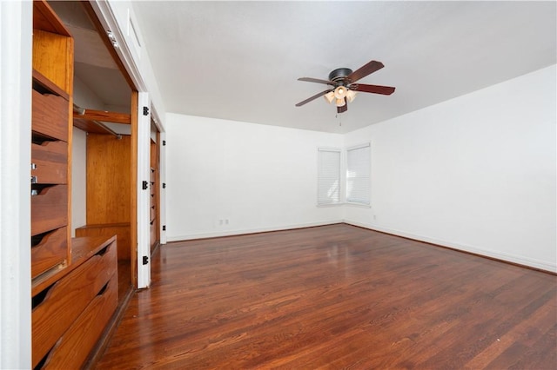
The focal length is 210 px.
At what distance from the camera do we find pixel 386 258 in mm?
3273

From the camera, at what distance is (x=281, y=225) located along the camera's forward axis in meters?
5.21

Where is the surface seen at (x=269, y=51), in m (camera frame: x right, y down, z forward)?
(-0.10, -1.47, 2.30)

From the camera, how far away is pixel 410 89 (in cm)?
328

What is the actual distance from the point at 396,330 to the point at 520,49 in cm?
329

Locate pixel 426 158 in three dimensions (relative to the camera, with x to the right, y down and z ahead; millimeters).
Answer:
(2924, -526, 4141)

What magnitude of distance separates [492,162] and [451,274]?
1.97 metres

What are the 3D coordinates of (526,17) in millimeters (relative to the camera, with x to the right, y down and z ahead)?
(2234, -1512, 1885)

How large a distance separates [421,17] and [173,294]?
357cm

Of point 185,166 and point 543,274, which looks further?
point 185,166

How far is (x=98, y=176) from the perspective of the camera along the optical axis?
295 cm

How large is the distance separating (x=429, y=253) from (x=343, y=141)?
3.64 metres

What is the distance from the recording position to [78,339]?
3.85ft

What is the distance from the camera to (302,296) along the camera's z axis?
85.4 inches

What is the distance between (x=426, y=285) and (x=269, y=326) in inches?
75.9

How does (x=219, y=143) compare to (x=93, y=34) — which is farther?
(x=219, y=143)

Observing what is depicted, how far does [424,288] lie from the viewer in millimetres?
2344

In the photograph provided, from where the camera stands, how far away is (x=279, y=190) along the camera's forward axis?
17.1 feet

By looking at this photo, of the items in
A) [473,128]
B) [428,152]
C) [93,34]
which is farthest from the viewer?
[428,152]

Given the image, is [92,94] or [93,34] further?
[92,94]

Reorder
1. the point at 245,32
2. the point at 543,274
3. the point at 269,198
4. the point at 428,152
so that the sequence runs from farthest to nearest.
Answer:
the point at 269,198 > the point at 428,152 > the point at 543,274 > the point at 245,32

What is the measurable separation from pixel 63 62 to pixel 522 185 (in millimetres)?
4981

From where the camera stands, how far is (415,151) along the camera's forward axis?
4324mm
